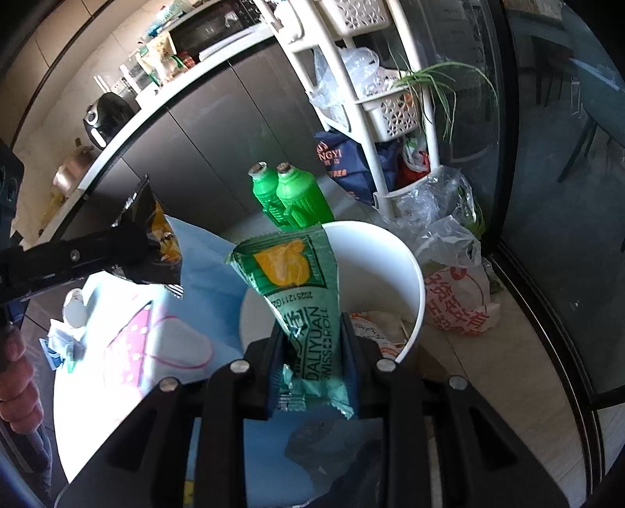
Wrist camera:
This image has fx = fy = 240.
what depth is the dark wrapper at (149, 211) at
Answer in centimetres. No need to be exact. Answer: 10
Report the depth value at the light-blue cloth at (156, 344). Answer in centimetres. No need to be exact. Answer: 15
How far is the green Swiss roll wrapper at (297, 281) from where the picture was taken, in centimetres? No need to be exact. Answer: 12
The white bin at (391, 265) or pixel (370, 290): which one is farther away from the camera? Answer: pixel (370, 290)
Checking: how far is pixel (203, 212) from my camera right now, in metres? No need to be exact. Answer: 1.05
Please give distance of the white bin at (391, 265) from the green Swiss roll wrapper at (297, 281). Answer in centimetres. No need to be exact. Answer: 19
